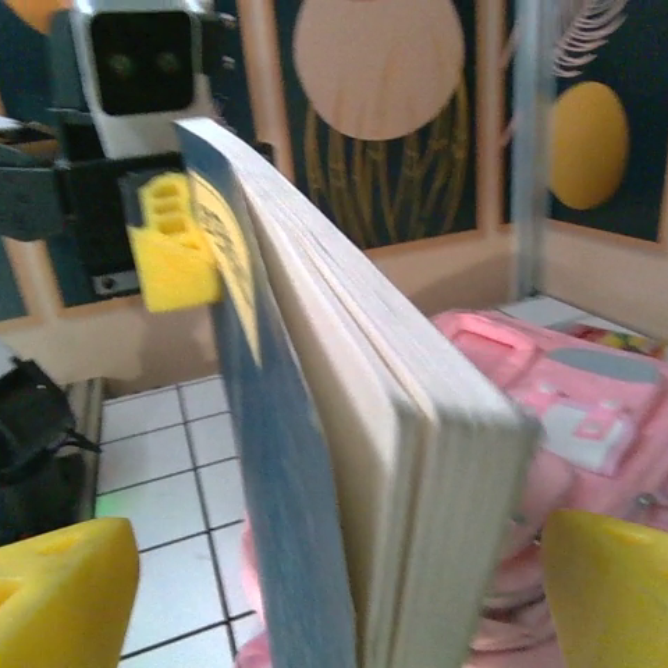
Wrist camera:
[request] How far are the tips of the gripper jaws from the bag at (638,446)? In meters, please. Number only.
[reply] 0.430
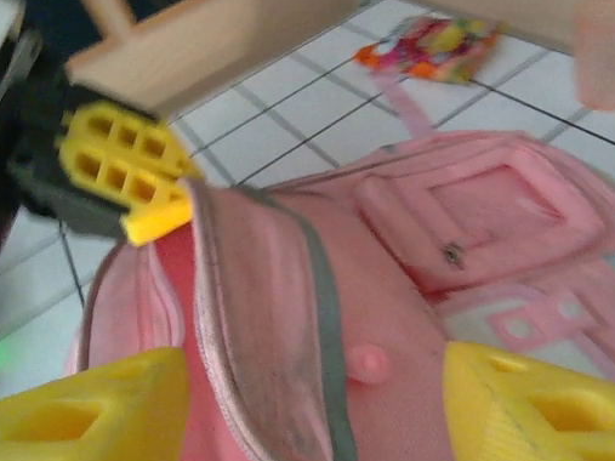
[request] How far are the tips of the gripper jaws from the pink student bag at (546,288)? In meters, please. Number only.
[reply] 0.248
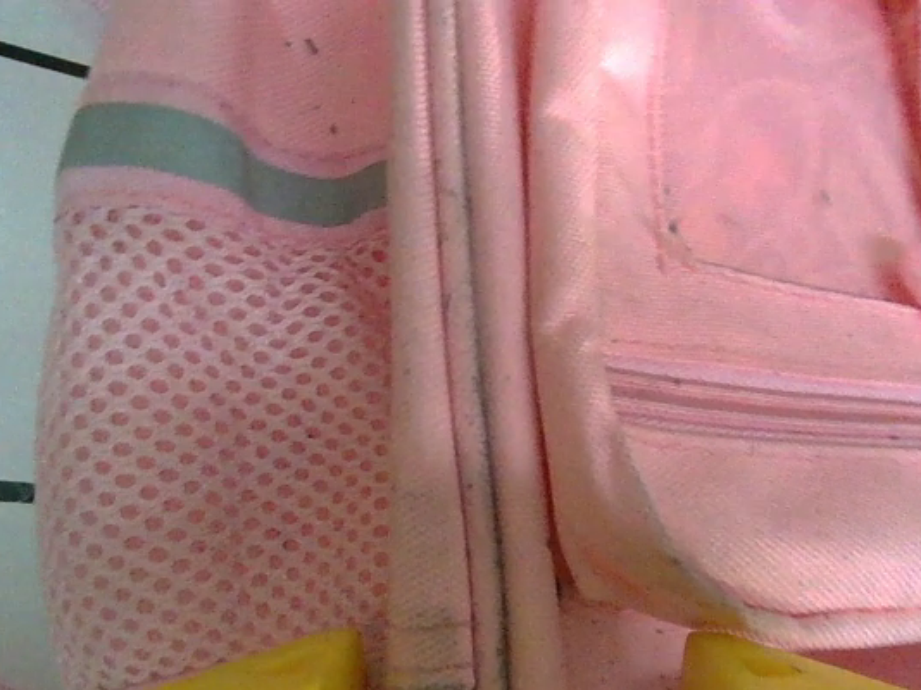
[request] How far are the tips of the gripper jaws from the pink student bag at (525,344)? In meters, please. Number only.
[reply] 0.044
